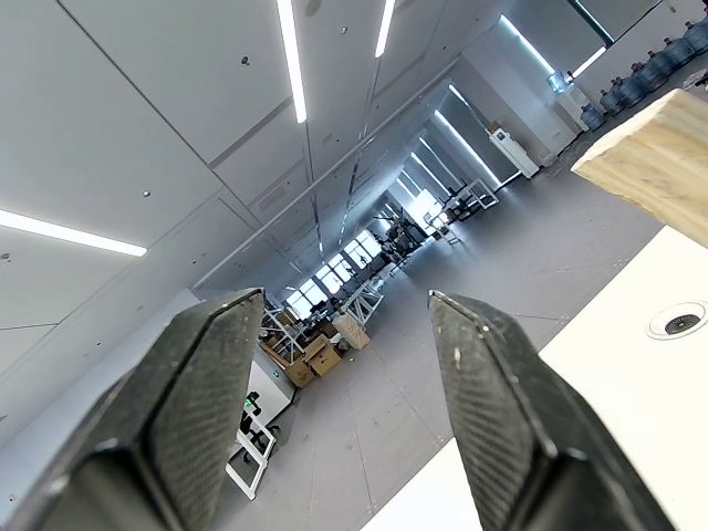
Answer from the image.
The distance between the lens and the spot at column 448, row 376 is eight centimetres.
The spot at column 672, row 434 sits twenty-six centimetres from the camera.
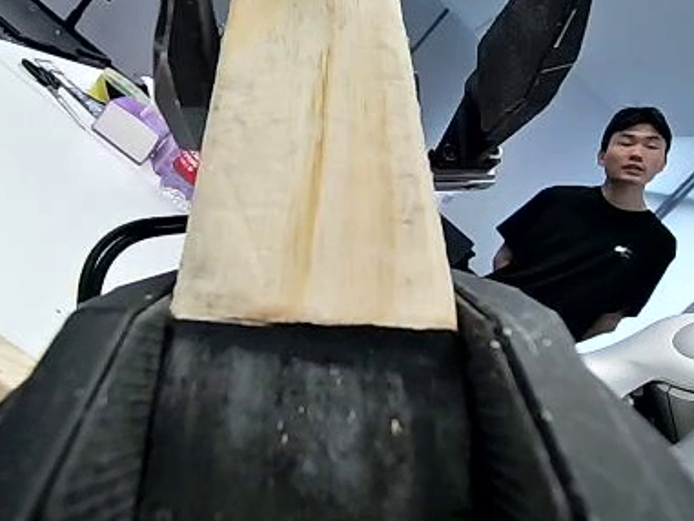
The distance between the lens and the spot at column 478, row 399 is seven centimetres.
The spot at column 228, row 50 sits eleven centimetres from the camera.
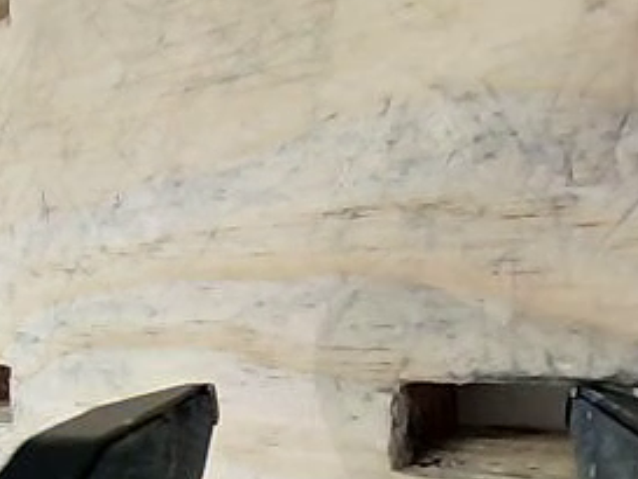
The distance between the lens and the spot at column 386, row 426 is eleven centimetres.
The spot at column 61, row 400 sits fifteen centimetres from the camera.
